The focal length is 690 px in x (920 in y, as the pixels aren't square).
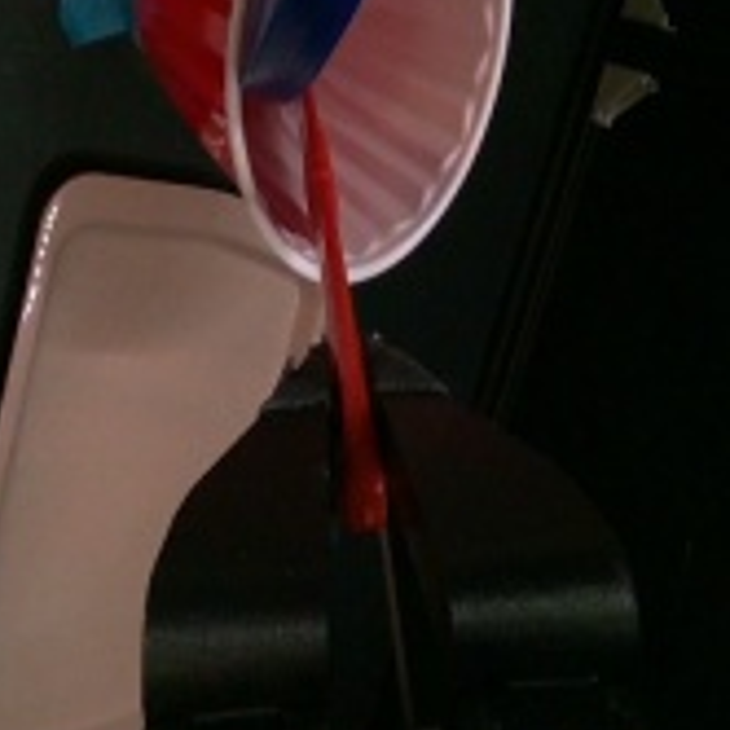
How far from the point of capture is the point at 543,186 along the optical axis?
1.500 feet

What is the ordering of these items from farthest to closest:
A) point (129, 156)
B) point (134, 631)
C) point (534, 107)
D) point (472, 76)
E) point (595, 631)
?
1. point (534, 107)
2. point (134, 631)
3. point (129, 156)
4. point (472, 76)
5. point (595, 631)

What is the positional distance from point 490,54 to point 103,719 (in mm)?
305

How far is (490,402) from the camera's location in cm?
49.2

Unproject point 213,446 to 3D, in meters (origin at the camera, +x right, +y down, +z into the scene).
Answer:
(-0.076, 0.030, 0.341)

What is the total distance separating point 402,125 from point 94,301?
0.135 m

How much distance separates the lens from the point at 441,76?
0.211 metres

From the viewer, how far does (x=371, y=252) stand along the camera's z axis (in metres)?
0.202

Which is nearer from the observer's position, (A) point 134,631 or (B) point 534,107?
(A) point 134,631

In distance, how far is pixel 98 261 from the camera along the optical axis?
26.3 centimetres

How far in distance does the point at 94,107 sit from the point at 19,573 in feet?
0.500

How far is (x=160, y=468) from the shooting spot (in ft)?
1.057

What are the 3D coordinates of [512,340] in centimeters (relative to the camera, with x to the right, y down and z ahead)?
(10.1, -1.3, 48.3)

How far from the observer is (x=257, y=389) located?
13.71 inches

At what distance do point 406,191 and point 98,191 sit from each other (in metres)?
0.119

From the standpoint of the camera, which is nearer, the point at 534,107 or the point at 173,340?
the point at 173,340

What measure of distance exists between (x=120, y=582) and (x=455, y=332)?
23.5 centimetres

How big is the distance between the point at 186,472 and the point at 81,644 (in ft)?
0.253

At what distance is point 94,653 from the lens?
332 mm

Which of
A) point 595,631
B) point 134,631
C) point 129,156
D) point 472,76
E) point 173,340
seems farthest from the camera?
point 134,631

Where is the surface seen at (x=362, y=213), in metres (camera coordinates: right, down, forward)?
(-0.001, -0.035, 0.212)

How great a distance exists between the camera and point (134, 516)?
1.053 feet

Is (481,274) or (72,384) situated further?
(481,274)
